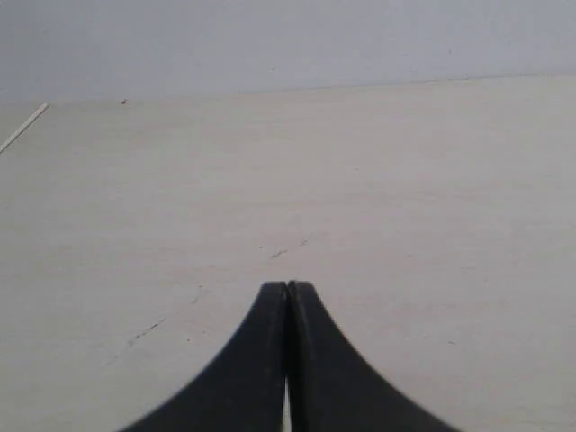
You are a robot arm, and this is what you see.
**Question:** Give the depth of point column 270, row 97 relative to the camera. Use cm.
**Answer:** Depth: 65.0 cm.

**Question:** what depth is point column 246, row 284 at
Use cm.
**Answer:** Roughly 35.3 cm from the viewpoint.

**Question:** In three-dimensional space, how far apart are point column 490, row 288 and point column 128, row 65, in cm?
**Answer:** About 55.3 cm apart.

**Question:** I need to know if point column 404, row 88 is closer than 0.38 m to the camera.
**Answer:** No.

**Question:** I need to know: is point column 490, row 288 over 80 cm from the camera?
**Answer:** No.

